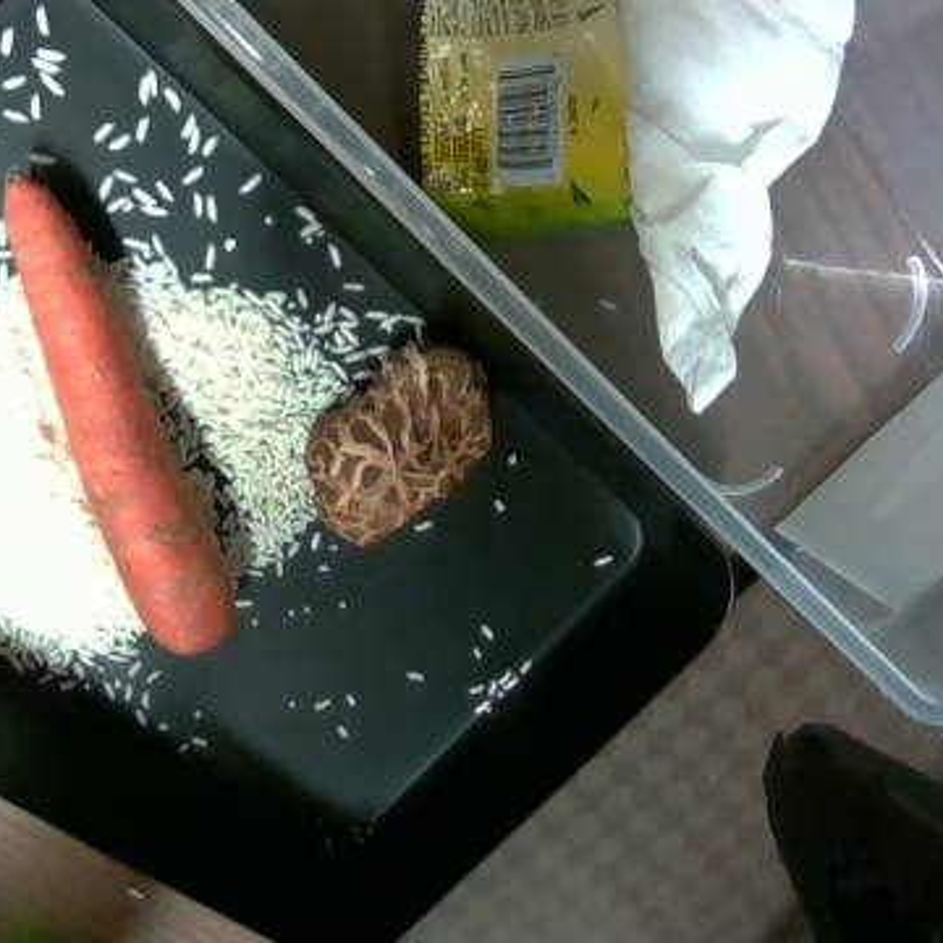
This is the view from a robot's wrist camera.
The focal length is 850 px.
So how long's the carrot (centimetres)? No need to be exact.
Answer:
~13cm.
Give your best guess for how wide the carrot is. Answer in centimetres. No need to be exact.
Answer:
~2cm.
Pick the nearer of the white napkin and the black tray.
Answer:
The white napkin.
